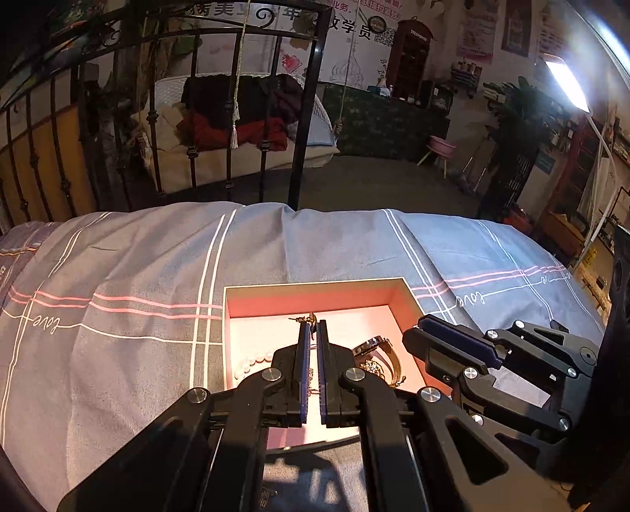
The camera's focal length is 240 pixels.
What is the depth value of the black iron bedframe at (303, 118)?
65.4 cm
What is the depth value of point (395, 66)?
199.8 cm
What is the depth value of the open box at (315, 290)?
24.5 cm
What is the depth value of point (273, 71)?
50.6 cm
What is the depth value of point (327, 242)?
36.0 cm
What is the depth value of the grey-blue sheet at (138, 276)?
23.1 cm
